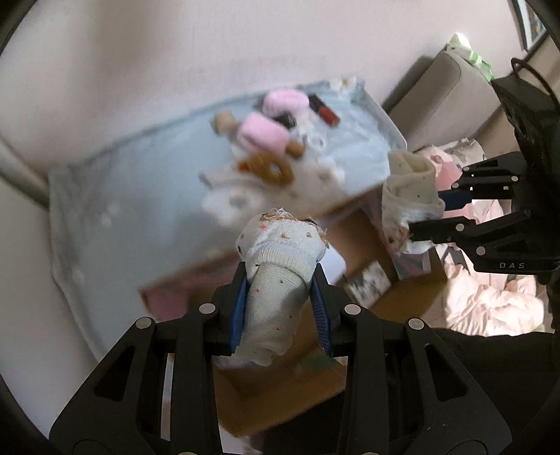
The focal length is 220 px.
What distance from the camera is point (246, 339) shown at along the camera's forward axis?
0.09m

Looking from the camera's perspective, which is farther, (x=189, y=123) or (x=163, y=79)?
(x=189, y=123)

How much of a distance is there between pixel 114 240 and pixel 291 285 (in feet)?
0.95

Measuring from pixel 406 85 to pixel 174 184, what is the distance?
66.2cm

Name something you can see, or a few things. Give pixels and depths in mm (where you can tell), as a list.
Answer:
- pale speckled sock (277,280): 100 mm
- beige sofa (451,102)

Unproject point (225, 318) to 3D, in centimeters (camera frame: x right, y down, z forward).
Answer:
(-2.1, 3.6, 7.7)

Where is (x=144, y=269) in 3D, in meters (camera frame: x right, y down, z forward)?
(-0.187, 0.059, 0.252)

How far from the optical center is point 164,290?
0.602ft

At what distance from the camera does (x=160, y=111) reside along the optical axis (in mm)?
266

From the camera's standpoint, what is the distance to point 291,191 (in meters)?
0.33

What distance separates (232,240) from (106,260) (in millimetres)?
199

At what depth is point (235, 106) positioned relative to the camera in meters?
0.34

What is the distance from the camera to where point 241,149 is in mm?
331

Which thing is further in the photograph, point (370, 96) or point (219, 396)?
point (370, 96)

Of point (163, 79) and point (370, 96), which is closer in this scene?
point (163, 79)

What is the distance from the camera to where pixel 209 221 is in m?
0.29

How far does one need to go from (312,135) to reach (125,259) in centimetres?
37.5

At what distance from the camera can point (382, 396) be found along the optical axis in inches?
1.58
